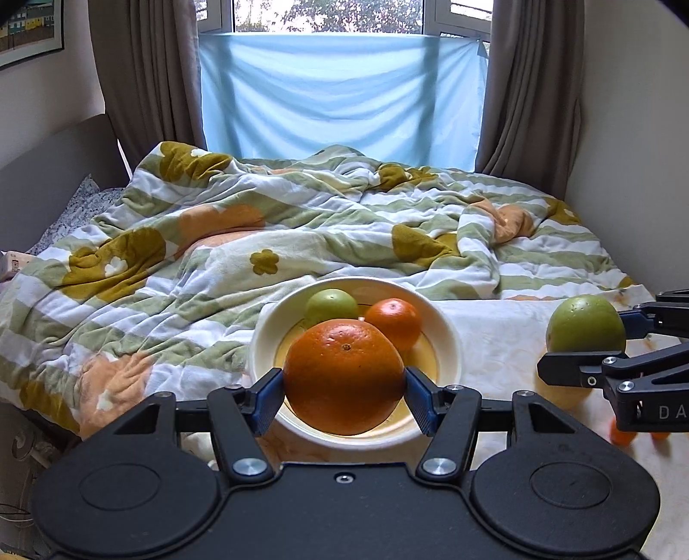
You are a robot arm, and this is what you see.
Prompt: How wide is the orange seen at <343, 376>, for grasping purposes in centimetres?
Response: Approximately 5.0 cm

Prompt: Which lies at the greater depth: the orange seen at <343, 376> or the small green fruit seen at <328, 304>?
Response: The small green fruit

